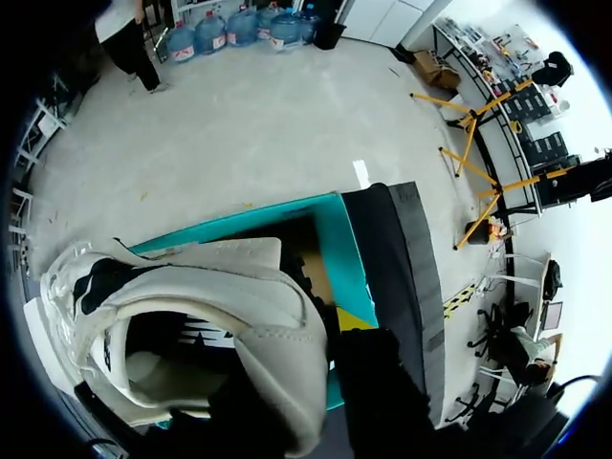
Q1. In this image, which is closer: the surface at [207, 150] or the surface at [385, 233]?
A1. the surface at [385, 233]

Q2. please estimate depth for the surface at [357, 177]
Report lengths in cm.
A2. roughly 127cm

Q3. dist the surface at [287, 89] to the surface at [385, 233] (cm)?
A3. roughly 141cm

Q4. What's the distance to the surface at [436, 259] from the camera position (cm)?
A4. roughly 140cm

Q5. which one is more distant the surface at [175, 108] or the surface at [388, 76]
A5. the surface at [388, 76]

Q6. what is distance of the surface at [287, 89] to the camera
Report lengths in cm.
A6. roughly 121cm

